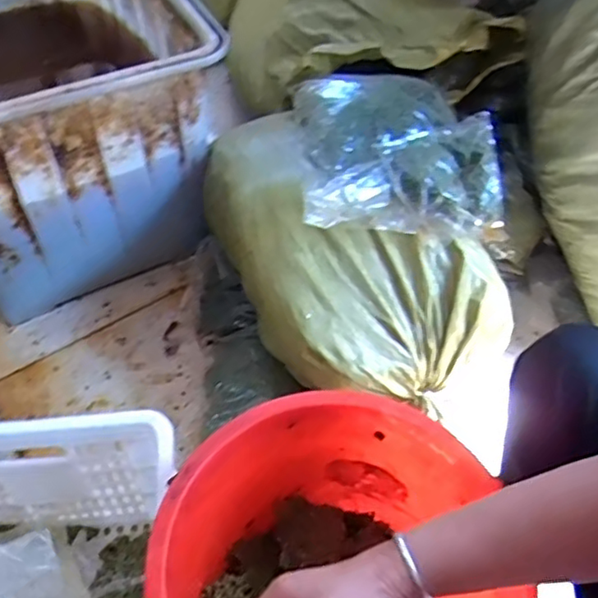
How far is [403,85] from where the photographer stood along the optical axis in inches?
40.17

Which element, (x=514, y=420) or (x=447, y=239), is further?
(x=447, y=239)

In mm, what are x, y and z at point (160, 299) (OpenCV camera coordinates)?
(-267, 1, 1191)

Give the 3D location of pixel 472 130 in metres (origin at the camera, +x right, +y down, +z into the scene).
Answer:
(0.274, -0.266, 0.983)

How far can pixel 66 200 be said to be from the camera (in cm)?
97.8

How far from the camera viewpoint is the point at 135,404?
3.458ft

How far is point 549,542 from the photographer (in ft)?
1.310

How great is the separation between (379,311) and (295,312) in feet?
0.417

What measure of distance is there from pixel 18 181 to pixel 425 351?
65.6 cm

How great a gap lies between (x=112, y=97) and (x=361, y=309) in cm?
48.7

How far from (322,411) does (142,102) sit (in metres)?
0.559

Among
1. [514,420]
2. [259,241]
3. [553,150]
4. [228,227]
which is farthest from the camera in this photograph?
[553,150]

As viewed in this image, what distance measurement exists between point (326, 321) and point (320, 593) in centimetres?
51.1

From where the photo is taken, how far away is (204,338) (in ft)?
3.717

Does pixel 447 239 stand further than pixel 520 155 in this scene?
No

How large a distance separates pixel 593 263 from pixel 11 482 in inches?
38.69

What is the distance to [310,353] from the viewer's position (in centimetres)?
88.2

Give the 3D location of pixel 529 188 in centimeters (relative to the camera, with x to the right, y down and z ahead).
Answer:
(43.5, -20.9, 118.1)

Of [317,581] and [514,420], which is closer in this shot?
[317,581]

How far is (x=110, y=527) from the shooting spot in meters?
0.888

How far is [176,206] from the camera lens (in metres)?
1.149

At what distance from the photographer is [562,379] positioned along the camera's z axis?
568mm

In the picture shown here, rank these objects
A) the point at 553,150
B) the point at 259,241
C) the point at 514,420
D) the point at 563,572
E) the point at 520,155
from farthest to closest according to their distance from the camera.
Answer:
the point at 520,155, the point at 553,150, the point at 259,241, the point at 514,420, the point at 563,572
